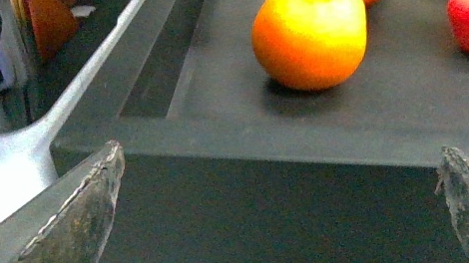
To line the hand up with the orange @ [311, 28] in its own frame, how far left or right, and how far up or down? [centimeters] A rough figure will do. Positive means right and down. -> 4, 4
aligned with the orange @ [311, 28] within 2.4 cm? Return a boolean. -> False
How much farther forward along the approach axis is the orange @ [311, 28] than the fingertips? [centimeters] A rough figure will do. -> 17
